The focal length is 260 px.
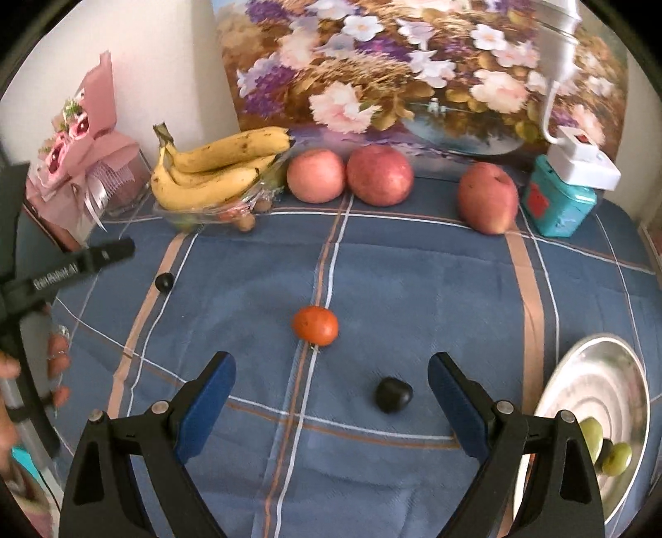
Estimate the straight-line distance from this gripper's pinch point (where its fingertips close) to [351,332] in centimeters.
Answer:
9.2

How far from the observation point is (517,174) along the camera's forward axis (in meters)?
0.261

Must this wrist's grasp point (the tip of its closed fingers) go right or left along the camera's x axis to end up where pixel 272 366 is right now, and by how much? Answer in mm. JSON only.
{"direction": "left", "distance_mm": 52}

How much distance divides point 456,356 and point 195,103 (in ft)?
1.794

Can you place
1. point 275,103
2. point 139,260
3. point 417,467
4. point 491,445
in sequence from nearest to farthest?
1. point 491,445
2. point 417,467
3. point 275,103
4. point 139,260

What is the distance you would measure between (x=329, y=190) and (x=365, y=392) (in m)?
0.224

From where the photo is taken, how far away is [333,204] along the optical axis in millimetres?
304

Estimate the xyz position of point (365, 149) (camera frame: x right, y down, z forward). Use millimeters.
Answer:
(42, -158, 265)

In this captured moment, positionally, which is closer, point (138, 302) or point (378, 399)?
point (378, 399)

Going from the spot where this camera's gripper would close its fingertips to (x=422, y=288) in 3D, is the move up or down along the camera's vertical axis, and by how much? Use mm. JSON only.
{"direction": "up", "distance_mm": 33}

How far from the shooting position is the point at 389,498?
5.59 inches

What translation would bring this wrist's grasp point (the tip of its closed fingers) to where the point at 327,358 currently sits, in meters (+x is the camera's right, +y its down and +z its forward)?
(-0.003, 0.027, 0.082)

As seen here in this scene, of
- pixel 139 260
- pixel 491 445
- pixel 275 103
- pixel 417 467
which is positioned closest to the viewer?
pixel 491 445

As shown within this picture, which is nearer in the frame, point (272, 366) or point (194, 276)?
point (272, 366)

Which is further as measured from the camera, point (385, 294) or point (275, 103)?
point (275, 103)

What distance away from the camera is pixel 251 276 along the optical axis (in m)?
0.264

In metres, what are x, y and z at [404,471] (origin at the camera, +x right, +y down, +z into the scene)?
(0.058, 0.146, 0.153)

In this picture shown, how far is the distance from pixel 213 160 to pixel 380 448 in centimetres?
35.4

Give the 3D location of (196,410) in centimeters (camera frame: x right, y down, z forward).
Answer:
(-4.5, 4.2, 6.9)

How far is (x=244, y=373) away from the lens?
8.39 inches

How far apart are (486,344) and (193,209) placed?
0.345 meters

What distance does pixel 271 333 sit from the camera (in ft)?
0.755

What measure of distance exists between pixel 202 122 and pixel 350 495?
0.579m

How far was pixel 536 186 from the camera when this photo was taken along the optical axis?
0.743 feet

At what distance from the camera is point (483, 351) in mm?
188

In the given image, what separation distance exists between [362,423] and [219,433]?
5.04 inches

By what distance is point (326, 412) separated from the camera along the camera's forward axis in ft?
0.615
